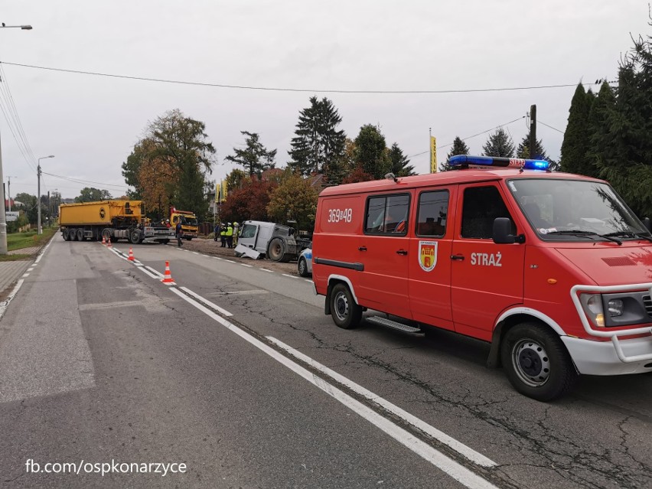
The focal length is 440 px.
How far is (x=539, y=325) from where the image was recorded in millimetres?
4016

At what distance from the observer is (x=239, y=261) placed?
1920 centimetres

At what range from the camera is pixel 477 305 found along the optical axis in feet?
14.9

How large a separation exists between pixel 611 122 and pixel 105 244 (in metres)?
30.9

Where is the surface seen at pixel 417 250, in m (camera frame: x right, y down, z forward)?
(1.12, 0.08, 5.38)

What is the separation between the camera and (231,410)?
3.93 m

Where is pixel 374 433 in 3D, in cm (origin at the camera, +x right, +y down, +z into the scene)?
(39, 151, 350)

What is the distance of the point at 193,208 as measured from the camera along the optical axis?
1762 inches

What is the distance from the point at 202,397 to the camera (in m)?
4.24

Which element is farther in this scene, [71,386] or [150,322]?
[150,322]

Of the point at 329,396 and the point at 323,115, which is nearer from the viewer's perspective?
the point at 329,396

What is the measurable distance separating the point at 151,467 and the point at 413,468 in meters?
1.81

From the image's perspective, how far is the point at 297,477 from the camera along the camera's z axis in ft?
9.50

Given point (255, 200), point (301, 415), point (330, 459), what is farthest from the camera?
point (255, 200)

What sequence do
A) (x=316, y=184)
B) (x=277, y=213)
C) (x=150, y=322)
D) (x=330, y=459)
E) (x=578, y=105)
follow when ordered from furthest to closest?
(x=316, y=184), (x=277, y=213), (x=578, y=105), (x=150, y=322), (x=330, y=459)

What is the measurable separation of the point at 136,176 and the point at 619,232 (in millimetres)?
83837

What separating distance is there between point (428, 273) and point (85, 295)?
27.9ft

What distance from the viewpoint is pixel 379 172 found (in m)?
32.7

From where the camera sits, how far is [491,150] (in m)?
43.7

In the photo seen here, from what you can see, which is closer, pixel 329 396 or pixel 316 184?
pixel 329 396

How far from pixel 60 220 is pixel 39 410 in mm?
42089

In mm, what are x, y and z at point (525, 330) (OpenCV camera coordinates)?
(1862, 801, 4090)

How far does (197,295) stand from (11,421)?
6.55 meters
